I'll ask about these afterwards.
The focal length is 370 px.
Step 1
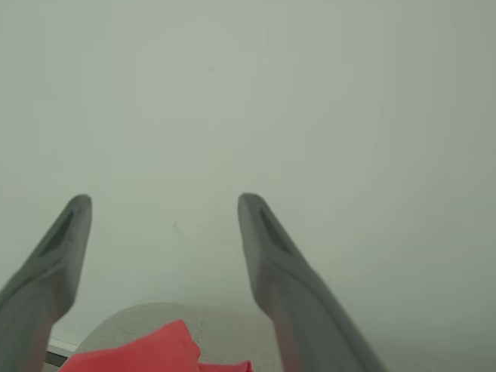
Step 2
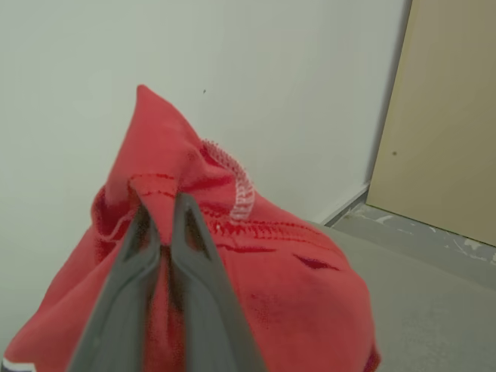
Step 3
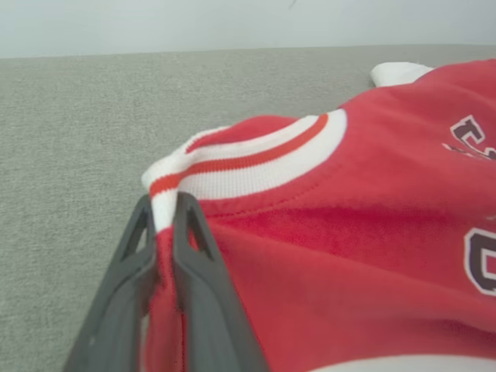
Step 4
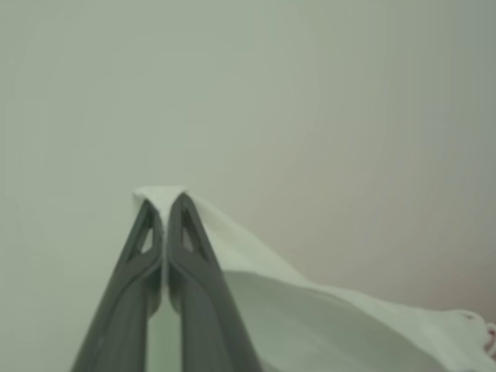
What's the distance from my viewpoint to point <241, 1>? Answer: 30.9 cm.
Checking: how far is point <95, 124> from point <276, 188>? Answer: 15.9 cm.
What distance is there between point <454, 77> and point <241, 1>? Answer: 24.7 cm.
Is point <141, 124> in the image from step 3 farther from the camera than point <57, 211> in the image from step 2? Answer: No.
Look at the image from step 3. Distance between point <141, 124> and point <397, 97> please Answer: 14.6 cm.
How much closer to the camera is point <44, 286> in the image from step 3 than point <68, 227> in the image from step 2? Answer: 31.3 cm.
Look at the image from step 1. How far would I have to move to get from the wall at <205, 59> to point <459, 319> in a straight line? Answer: 46.5 cm.
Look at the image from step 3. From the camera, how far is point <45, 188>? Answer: 17.1 cm.
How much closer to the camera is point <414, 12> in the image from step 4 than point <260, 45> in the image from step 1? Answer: 6.1 cm.
